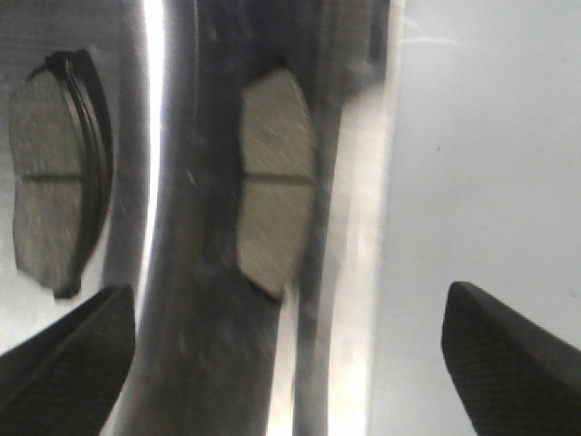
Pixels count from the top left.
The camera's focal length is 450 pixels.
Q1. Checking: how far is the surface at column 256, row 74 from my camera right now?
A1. around 22.0 centimeters

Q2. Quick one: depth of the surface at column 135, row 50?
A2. around 22.7 centimeters

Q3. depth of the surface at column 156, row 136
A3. around 22.9 centimeters

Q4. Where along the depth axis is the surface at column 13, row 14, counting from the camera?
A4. around 22.9 centimeters

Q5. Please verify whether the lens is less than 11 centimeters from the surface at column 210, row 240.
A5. no

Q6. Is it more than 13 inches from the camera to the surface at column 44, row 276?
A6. no

